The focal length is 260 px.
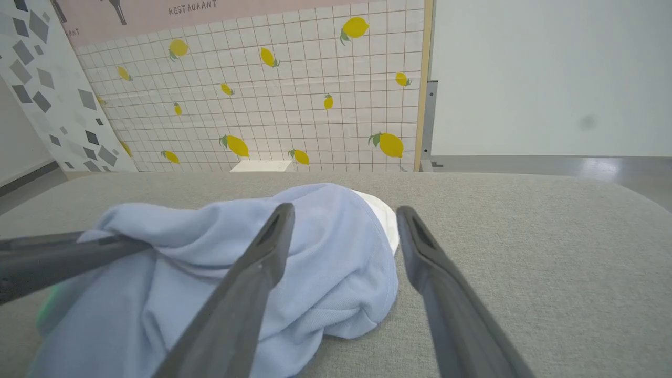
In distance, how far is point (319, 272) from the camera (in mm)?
192

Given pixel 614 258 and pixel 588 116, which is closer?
pixel 614 258

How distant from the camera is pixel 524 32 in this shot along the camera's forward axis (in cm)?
80.4

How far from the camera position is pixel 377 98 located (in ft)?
2.696

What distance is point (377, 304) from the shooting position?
0.192 metres

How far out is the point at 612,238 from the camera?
0.261m

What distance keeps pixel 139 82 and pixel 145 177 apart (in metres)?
0.717

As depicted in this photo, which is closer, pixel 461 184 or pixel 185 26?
pixel 461 184

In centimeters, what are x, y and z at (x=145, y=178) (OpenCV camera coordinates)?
(-35.7, -1.7, 47.7)

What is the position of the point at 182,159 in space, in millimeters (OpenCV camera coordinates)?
(-668, -125, 1119)

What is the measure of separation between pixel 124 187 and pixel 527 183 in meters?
0.660

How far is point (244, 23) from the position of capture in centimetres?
77.8

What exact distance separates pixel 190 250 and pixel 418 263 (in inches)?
5.39

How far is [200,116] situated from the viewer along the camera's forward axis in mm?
984

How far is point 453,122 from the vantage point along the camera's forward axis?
1.002m

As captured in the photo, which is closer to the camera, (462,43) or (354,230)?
(354,230)

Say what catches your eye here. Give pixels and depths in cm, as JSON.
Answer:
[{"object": "plain white wall", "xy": [545, 74], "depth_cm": 85.3}]

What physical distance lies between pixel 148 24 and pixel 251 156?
0.549m
